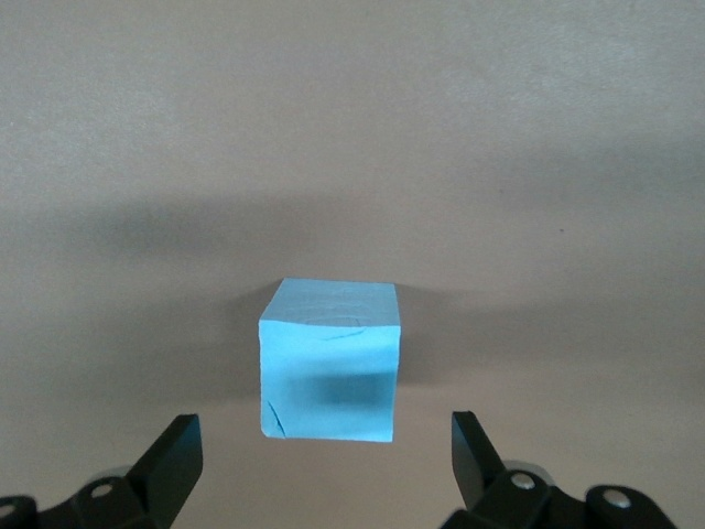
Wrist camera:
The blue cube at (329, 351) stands 5.8 centimeters high.
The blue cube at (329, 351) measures 5.8 centimeters across.
